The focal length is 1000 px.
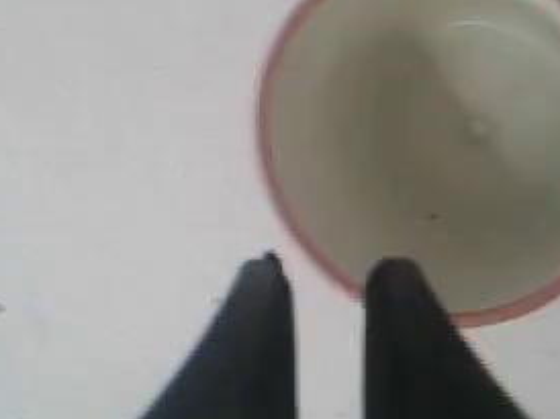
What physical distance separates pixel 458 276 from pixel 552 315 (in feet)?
0.229

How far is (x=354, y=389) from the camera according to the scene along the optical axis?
12.24 inches

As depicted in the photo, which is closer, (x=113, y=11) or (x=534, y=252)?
(x=534, y=252)

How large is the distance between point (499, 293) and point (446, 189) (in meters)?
0.152

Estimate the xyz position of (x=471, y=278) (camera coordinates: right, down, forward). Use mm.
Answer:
(43, 15, 230)

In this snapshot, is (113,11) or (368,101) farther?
(113,11)

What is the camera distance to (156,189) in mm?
327

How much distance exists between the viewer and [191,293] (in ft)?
1.060

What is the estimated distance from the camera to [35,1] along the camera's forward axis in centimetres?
33.7

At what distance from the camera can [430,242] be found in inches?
9.58

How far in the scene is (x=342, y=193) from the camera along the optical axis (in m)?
0.238

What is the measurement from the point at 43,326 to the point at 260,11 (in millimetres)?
125

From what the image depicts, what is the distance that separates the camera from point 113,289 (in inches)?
13.07

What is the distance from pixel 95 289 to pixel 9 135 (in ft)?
0.195

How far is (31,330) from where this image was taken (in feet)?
1.120

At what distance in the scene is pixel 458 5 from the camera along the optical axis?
0.229 metres

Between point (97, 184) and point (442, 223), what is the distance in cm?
13.1

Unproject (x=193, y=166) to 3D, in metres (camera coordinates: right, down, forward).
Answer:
(-0.028, -0.014, 0.322)

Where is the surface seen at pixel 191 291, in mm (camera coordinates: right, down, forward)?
(-28, 25, 323)

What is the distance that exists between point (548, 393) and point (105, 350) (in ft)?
0.131
